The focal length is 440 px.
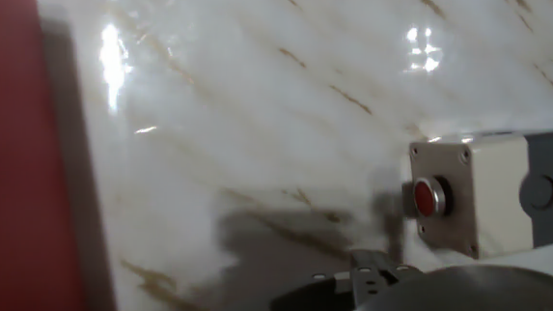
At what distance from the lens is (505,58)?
1.112 ft

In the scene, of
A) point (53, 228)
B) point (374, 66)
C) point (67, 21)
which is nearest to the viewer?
point (53, 228)

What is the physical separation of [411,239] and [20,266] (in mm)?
255

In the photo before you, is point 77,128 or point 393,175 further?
point 393,175

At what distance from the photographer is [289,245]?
0.312 m

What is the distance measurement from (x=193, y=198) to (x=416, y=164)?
16.2cm

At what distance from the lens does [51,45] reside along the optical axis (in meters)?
0.272

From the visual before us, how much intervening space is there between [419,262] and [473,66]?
15.7cm

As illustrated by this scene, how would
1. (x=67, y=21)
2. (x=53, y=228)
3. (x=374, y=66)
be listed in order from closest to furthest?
(x=53, y=228), (x=67, y=21), (x=374, y=66)

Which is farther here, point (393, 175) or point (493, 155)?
point (393, 175)

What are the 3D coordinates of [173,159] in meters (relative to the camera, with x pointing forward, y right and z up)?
(0.292, -0.068, -0.003)

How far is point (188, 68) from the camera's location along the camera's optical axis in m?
0.290

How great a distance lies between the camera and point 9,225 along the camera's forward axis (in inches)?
7.85

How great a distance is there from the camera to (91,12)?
10.81 inches

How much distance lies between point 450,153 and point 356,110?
0.074 meters

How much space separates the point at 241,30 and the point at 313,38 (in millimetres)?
50

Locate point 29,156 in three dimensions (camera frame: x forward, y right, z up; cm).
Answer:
(23.0, -12.7, -0.1)

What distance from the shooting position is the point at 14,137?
217 millimetres

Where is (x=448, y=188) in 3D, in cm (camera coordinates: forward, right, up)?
(28.0, 11.2, -2.2)

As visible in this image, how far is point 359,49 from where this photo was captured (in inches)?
12.33

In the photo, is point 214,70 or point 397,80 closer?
point 214,70

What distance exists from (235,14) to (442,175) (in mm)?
174

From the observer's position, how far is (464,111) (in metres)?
0.334
